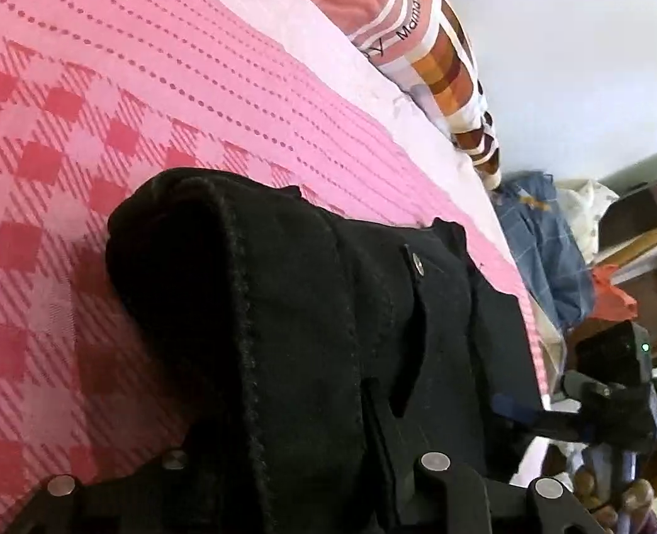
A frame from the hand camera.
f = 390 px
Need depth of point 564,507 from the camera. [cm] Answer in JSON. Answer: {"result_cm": 5.7}
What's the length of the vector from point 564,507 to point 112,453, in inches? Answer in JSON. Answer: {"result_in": 4.1}
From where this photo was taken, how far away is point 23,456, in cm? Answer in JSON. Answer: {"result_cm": 5.8}
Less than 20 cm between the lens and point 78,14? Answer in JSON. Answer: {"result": true}
